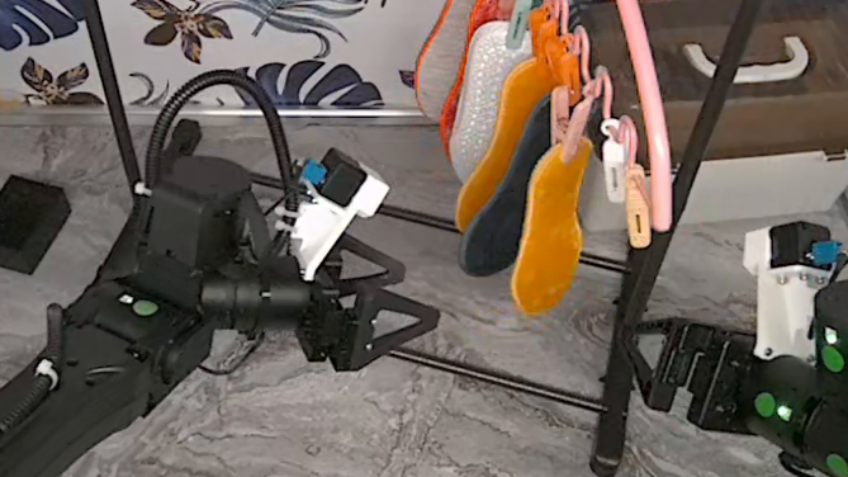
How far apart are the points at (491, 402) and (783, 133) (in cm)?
59.5
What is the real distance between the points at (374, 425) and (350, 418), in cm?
2.6
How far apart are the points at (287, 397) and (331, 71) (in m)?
0.455
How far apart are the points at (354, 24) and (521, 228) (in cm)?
48.5
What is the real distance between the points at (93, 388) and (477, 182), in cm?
43.8
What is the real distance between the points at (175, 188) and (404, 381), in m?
0.442
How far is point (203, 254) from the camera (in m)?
0.648
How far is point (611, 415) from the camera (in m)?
0.954
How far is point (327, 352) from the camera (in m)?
0.706
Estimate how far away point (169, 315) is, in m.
0.624
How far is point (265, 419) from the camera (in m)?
0.969
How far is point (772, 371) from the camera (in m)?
0.610
